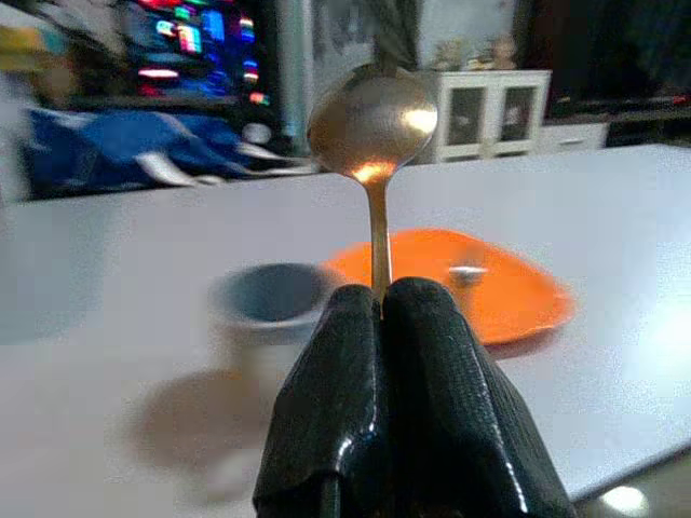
- Based on this photo, what's the distance between the metal spoon at (374, 134) and point (295, 151) in inches?
- approximately 39 inches
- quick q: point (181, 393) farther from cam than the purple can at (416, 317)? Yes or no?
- purple can not found
